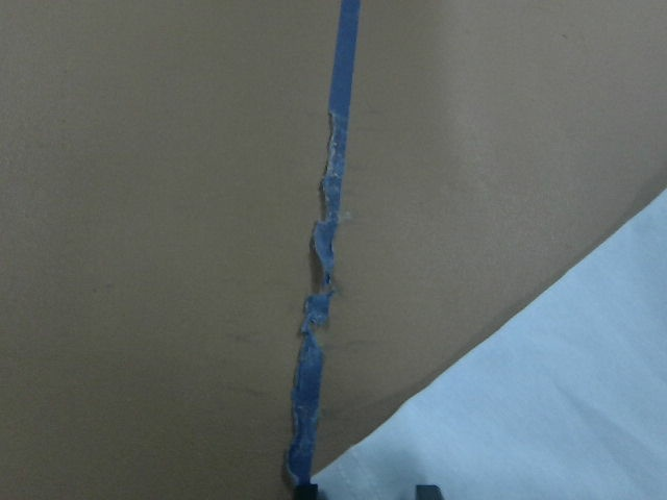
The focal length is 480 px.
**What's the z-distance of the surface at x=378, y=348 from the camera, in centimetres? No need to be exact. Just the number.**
18

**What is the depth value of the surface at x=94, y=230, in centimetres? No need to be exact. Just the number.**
18

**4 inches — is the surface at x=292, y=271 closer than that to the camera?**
No.

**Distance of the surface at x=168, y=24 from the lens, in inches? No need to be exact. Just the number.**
9

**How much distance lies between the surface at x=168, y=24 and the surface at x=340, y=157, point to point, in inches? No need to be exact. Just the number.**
4

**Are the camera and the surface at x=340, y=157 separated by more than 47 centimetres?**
No.

